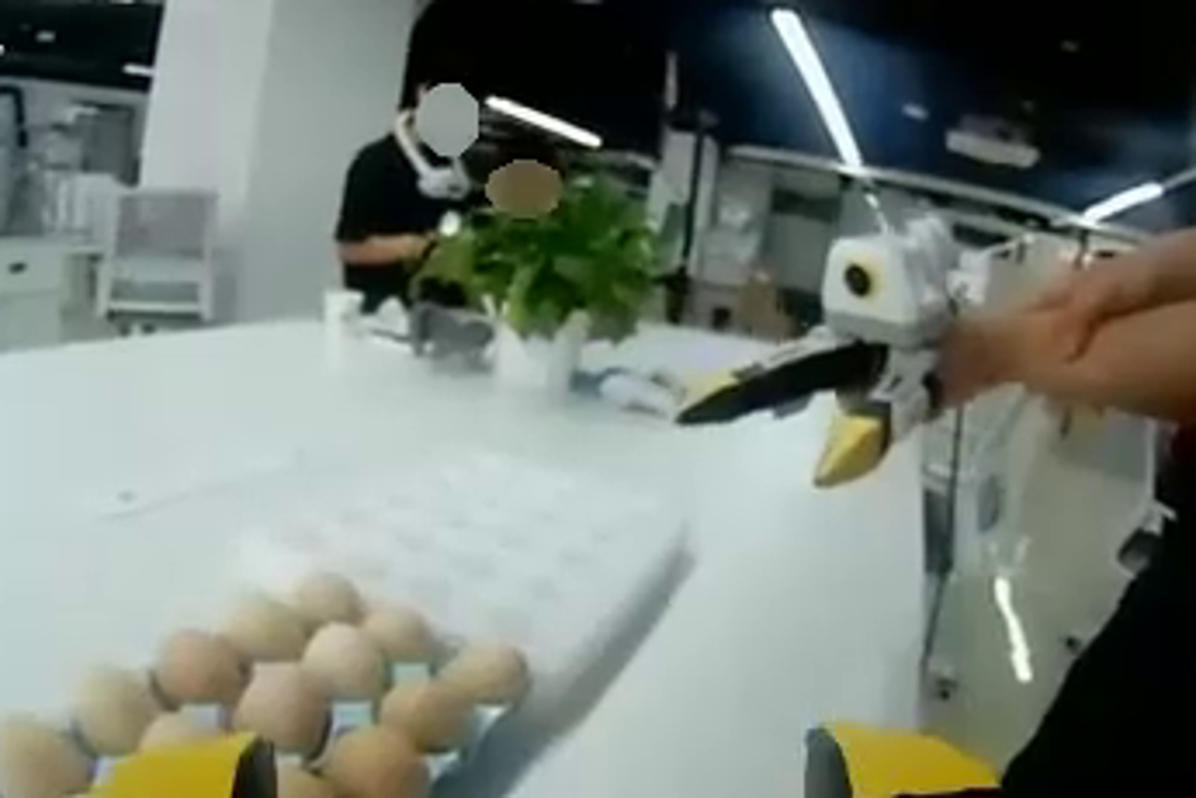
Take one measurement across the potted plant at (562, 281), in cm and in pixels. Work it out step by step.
Physical size: about 24.7 cm
Endpoints: (509, 216), (607, 337)
Apparent size = sqrt((607 - 509)^2 + (337 - 216)^2) = 156 px
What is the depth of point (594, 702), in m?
0.387
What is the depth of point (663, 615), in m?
0.495
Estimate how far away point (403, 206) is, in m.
1.800
